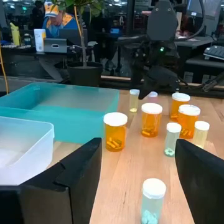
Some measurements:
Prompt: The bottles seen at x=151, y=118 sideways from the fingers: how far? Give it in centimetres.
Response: 5.1 cm to the right

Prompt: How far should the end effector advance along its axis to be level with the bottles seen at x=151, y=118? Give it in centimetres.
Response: around 29.5 cm

